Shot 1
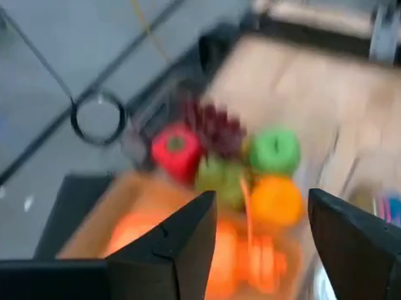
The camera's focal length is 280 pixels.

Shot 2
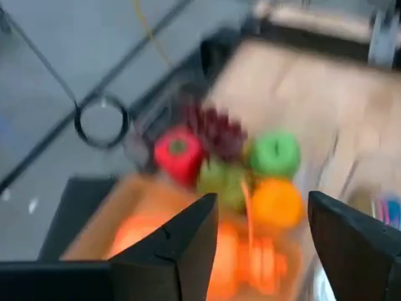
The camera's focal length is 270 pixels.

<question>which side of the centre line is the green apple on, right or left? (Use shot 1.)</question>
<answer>Right.</answer>
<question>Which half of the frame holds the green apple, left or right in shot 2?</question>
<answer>Right.</answer>
